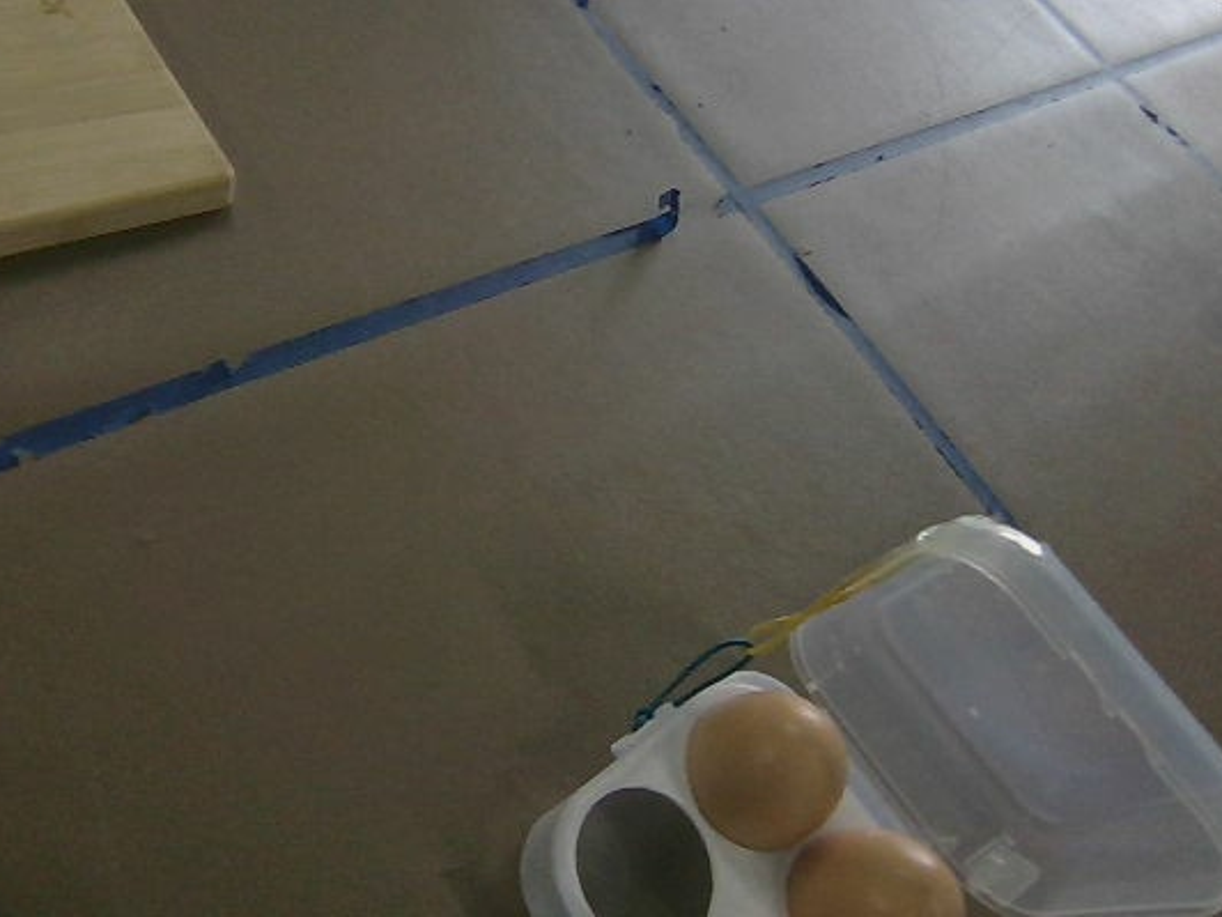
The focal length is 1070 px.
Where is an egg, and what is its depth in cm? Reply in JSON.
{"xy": [768, 754], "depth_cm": 30.1}
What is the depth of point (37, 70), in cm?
36.7
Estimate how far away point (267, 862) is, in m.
0.29
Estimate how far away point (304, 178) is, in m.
0.41
